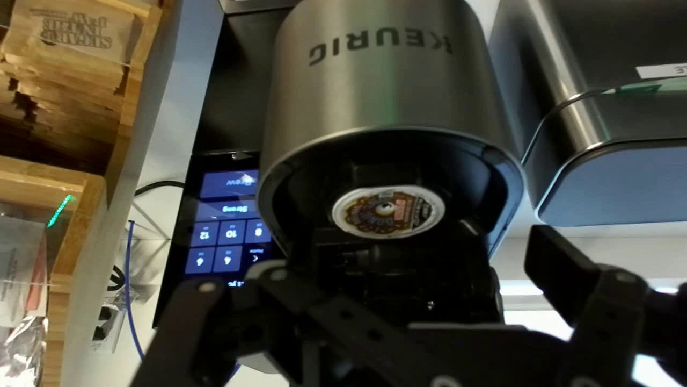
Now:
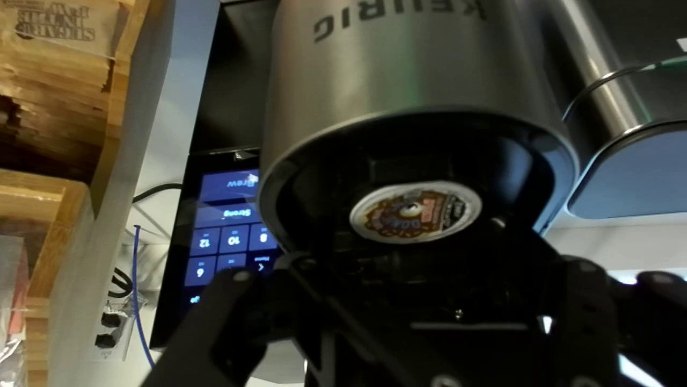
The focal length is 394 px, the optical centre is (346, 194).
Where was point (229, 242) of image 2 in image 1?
[227, 235]
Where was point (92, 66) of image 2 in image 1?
[108, 71]
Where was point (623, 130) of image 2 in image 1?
[586, 146]
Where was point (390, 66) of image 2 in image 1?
[371, 90]
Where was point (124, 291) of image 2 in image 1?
[116, 285]
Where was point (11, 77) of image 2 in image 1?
[32, 78]
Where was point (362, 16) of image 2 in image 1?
[349, 47]
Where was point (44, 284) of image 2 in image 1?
[67, 263]
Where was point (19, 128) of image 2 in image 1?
[34, 124]
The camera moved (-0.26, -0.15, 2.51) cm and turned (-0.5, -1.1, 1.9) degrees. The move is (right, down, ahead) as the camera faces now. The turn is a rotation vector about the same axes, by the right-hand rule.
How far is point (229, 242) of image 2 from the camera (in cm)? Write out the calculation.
Same point in image 1: (227, 235)
Lens distortion: small
With the camera's turn undone = (227, 235) rotated by (0.5, 1.1, -1.9) degrees = (237, 235)
Disparity in x = 237 - 229 = 8 px, too small to triangulate
Estimated depth ≈ 23.0 cm
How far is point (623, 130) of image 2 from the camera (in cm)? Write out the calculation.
Same point in image 1: (586, 146)
Lens distortion: small
With the camera's turn undone = (586, 146) rotated by (0.5, 1.1, -1.9) degrees = (595, 134)
Disparity in x = 595 - 623 = -28 px
Pixels from centre = 595 - 346 = 249 px
Depth = (focal length * move right - pixels from centre * move ahead) / disparity = (394 * (-0.26) - 249 * 2.51) / (-28) = (-102.44 - 624.99) / (-28) = -727.43 / (-28) = 26.0 cm
